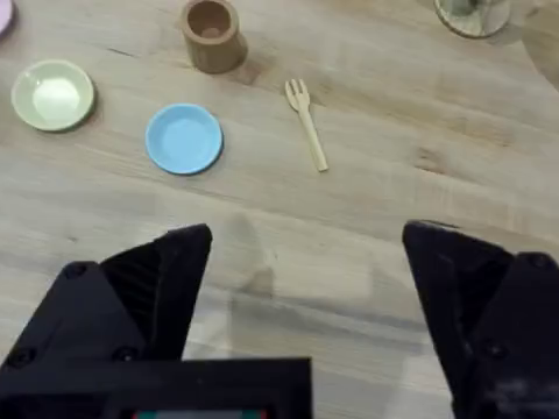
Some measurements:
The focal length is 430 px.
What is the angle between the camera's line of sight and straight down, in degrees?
12 deg
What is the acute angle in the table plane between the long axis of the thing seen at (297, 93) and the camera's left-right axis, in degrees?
73 deg
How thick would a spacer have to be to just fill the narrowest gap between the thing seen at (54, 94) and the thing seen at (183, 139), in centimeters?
6 cm
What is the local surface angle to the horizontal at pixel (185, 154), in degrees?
3 deg
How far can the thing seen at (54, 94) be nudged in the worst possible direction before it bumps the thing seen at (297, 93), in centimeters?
20 cm
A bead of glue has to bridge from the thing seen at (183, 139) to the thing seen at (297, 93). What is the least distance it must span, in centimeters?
8 cm
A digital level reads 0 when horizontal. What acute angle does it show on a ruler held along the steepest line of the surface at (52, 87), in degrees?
2 deg
